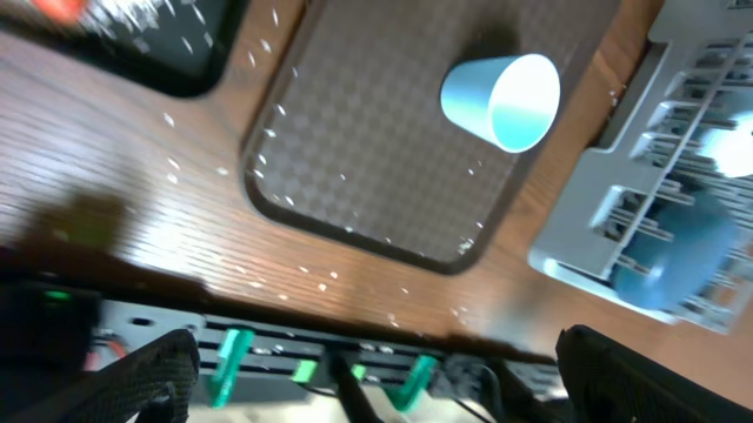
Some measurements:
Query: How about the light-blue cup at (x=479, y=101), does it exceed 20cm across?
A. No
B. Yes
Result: A
